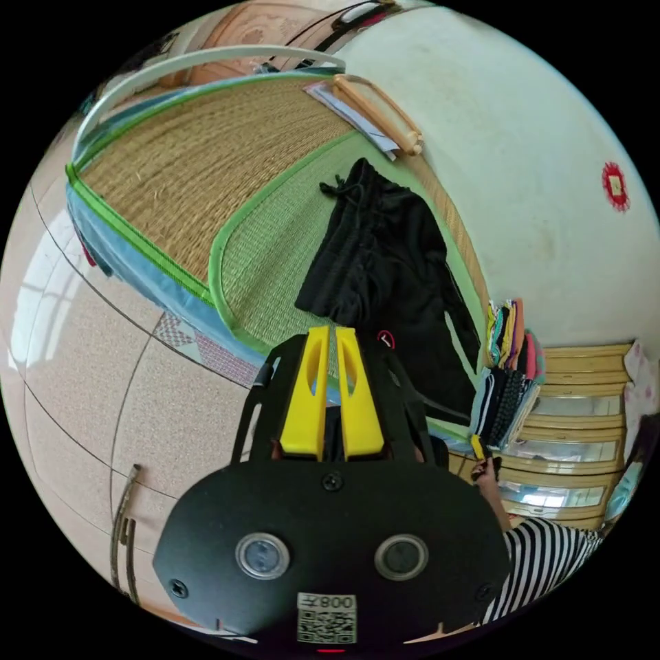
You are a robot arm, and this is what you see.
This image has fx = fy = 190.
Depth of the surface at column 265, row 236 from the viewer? 17.3 cm
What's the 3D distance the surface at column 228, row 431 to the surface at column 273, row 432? 60.8 cm
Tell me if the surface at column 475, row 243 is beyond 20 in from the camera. Yes
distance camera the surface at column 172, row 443 41.0 cm
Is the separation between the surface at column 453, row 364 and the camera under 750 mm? Yes
